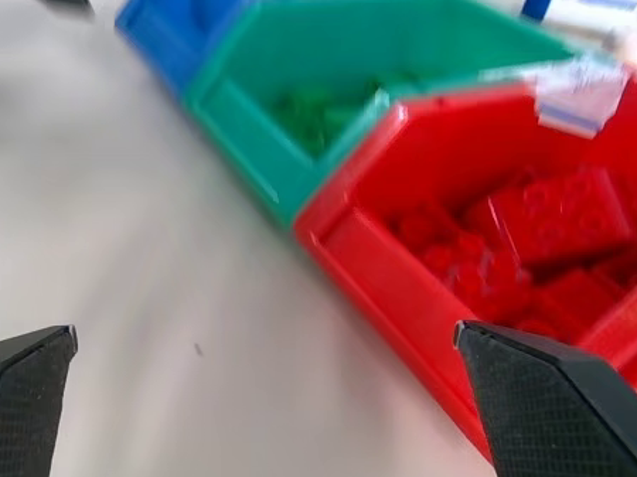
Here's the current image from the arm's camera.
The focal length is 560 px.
the red block at pixel 564,220 grasp width (inches) ... 2.0
camera range to the red block at pixel 564,220 (inches) ... 9.0
